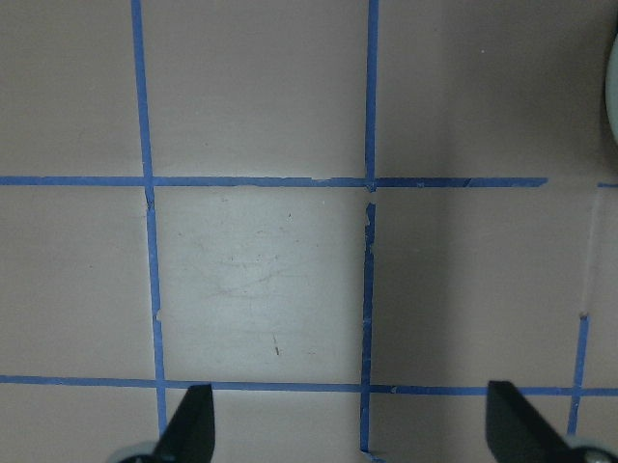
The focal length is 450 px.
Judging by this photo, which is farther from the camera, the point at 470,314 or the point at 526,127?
the point at 470,314

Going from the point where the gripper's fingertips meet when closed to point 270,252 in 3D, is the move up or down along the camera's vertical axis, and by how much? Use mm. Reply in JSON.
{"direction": "up", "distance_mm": 35}

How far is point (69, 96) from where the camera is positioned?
18.24 inches

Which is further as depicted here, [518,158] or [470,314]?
[470,314]

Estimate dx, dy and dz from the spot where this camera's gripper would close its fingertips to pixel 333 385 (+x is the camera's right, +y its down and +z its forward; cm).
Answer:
(1.2, 11.9, 35.1)

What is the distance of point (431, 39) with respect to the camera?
1.443 ft

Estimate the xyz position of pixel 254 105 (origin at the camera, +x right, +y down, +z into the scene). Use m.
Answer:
(-0.060, -0.129, 0.458)

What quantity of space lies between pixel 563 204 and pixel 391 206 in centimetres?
17.8

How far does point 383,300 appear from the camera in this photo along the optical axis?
1.611 ft

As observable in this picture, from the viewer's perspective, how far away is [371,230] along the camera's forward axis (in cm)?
47.7

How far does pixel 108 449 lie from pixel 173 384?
122 millimetres

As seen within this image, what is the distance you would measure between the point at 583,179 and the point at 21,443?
2.337ft

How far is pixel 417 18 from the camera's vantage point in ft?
1.434

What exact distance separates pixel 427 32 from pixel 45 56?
0.387 metres

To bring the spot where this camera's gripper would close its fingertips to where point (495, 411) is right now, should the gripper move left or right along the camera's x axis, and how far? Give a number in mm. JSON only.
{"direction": "right", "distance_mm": 44}

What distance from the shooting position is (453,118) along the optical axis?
0.453m

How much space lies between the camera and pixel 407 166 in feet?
1.521

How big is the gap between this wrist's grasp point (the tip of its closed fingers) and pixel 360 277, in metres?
0.329

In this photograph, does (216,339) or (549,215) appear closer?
(549,215)

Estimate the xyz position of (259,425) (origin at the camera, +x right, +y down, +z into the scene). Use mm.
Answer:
(-63, 230, 525)

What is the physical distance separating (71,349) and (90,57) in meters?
0.325

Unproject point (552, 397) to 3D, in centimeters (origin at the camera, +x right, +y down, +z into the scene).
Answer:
(27.2, 19.0, 50.5)

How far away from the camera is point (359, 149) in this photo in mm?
462

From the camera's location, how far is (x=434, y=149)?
0.459 metres

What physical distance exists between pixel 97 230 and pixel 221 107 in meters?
0.192
